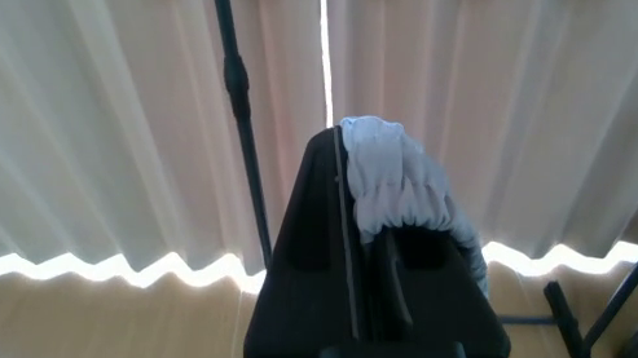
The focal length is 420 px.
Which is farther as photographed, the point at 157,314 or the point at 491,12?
the point at 157,314

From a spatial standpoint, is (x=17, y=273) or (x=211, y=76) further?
(x=17, y=273)

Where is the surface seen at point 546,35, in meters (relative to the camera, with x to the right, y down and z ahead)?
(0.411, -0.260, 0.740)

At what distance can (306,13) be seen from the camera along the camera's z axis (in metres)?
0.71

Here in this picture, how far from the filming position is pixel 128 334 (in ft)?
3.94

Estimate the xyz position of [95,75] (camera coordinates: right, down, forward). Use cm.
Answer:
(-44.5, -20.7, 82.2)

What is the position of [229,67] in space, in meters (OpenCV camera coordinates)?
(-0.121, -0.153, 0.567)

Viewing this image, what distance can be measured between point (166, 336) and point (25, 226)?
502mm

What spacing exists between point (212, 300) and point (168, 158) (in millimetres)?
499

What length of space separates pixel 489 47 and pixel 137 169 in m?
0.82

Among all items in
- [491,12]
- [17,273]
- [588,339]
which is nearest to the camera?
[491,12]

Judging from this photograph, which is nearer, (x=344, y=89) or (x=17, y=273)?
(x=344, y=89)

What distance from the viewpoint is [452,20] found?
2.365 feet

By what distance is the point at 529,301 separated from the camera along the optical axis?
120.7 cm

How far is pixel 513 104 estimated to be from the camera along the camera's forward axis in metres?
0.83

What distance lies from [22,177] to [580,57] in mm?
1276

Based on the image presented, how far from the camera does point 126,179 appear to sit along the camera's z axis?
3.397 feet

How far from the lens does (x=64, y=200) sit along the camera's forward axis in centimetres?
109.0

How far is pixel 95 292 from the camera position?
1.30m

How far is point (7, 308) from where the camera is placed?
127.3 cm

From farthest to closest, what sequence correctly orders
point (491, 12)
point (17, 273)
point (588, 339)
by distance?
point (17, 273), point (588, 339), point (491, 12)

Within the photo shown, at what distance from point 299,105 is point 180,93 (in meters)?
0.24

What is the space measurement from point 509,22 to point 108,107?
2.644 ft
